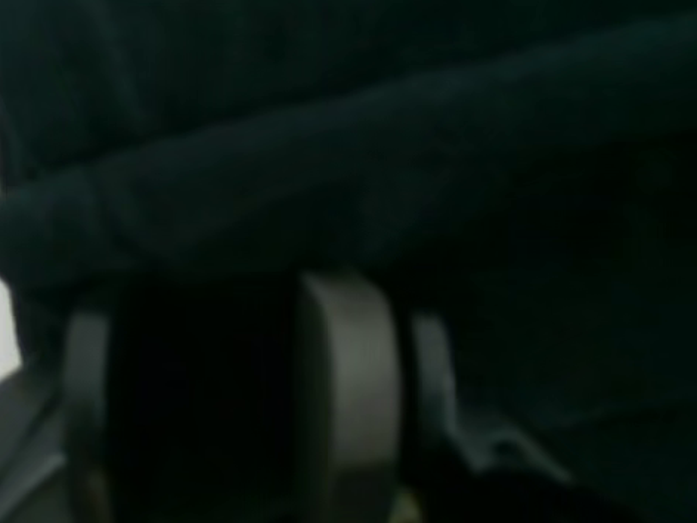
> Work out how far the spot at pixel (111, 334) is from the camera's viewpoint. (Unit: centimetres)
8.7 centimetres
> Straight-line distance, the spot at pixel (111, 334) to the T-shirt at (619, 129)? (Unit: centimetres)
7.2 centimetres
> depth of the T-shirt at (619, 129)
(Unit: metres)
0.115 metres
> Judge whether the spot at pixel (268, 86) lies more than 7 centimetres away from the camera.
yes
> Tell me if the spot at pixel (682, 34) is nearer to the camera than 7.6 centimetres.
no
